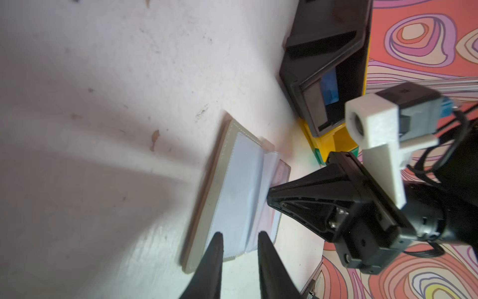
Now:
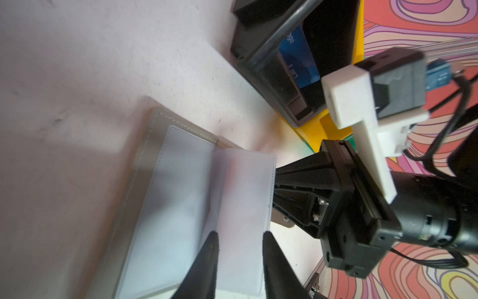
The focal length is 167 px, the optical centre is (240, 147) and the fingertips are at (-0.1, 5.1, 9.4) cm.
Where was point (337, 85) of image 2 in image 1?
[371, 114]
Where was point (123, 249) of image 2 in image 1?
[207, 225]
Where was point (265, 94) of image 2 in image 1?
[303, 110]
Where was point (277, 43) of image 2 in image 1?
[319, 75]
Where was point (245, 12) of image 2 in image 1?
[293, 48]
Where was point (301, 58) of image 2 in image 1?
[328, 84]
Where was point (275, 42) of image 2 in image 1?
[318, 74]
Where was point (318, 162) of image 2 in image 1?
[333, 174]
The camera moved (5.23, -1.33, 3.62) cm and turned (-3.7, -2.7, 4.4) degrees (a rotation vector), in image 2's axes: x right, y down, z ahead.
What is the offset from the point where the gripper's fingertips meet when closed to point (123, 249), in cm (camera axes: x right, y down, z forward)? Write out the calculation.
Match in image 1: (207, 225)
Lens distortion: small
Corrected for the turn = (207, 225) rotated by (3.7, 2.7, -4.4) degrees = (221, 214)
Shift in x = 221 - 123 = 98 px
Pixels from centre = 221 - 240 = -19 px
Depth = (focal length * move right - pixels from centre * move ahead) / shift = (167 * 5.23 - (-19) * 3.62) / 98 = (873.41 - (-68.78)) / 98 = 942.19 / 98 = 9.6 cm
Right of the camera ≈ -6.7 cm
Down from the camera ≈ 5.5 cm
From the fingertips = (right, down, depth) - fingertips = (-6.7, 5.5, 9.6) - (-0.1, 5.1, 9.4) = (-6.6, 0.4, 0.2) cm
Is that point where the fingertips would close? no
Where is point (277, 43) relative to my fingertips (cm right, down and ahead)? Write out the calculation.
Match in image 1: (319, 75)
Lens distortion: small
Corrected for the turn = (319, 75) rotated by (3.7, 2.7, -4.4) degrees = (325, 53)
Shift in x = 325 - 277 = 48 px
Pixels from centre = 325 - 240 = 85 px
Depth = (focal length * move right - pixels from centre * move ahead) / shift = (167 * 5.23 - 85 * 3.62) / 48 = (873.41 - 307.7) / 48 = 565.71 / 48 = 11.8 cm
Right of the camera ≈ 2.7 cm
Down from the camera ≈ -6.8 cm
From the fingertips = (right, down, depth) - fingertips = (2.7, -6.8, 11.8) - (-0.1, 5.1, 9.4) = (2.8, -11.9, 2.4) cm
Is that point where the fingertips would close? no
